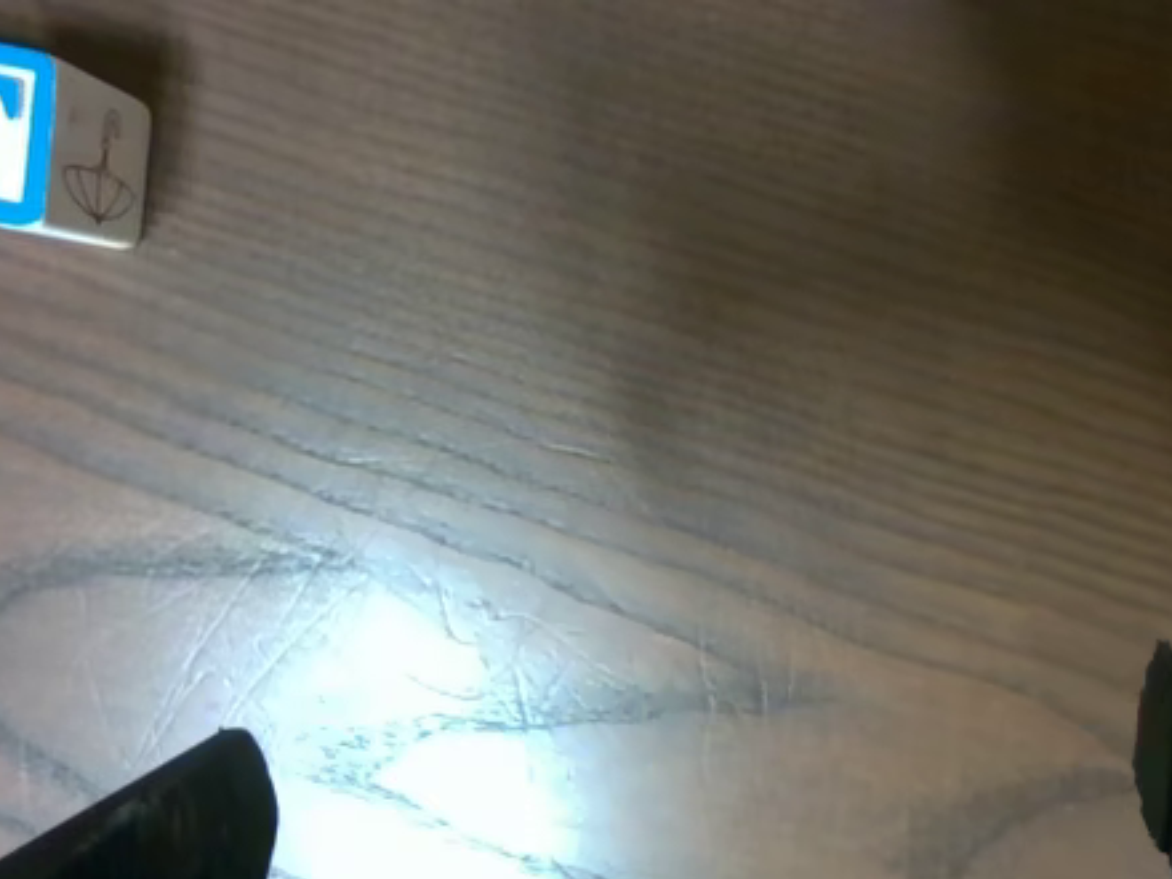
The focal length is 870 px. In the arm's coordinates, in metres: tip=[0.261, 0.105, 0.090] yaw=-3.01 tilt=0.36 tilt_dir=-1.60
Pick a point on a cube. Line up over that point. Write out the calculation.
Cube: pixel (6, 137)
Spot straight below the gripper: (662, 596)
Error right in the image ≈ -0.113 m
Error up in the image ≈ 0.089 m
Image right, in the arm's axes = (cos(yaw), sin(yaw)) = (cos(-3.01), sin(-3.01)) = (-0.991, -0.131)
Image up, in the arm's axes = (-sin(yaw), cos(yaw)) = (0.131, -0.991)
Move = error right × image right + error up × image up = -0.113 × (-0.991, -0.131) + 0.089 × (0.131, -0.991) = (0.124, -0.073) m
Goal = tip + move = (0.261, 0.105) + (0.124, -0.073) = (0.385, 0.032) m
Length of the move = √(0.124² + (-0.073)²) = 0.144 m
Lined up before the move (within 0.02 m)? 0.144 ≥ 0.02, so no
